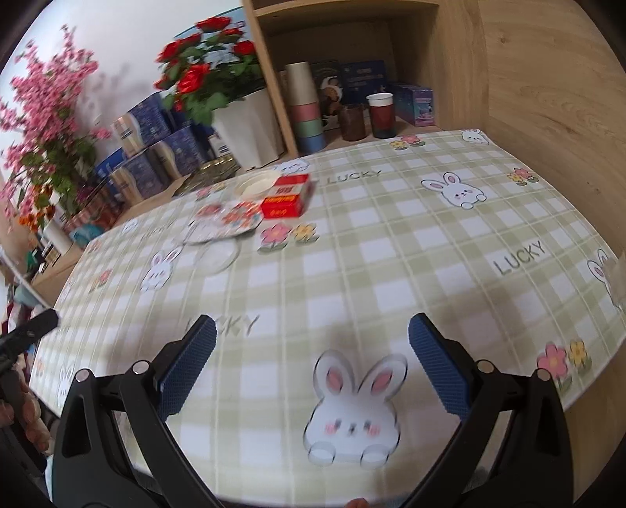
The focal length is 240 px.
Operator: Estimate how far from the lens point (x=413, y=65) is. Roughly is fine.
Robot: 521mm
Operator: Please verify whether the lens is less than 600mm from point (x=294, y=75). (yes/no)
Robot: Yes
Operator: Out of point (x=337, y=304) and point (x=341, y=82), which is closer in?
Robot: Point (x=337, y=304)
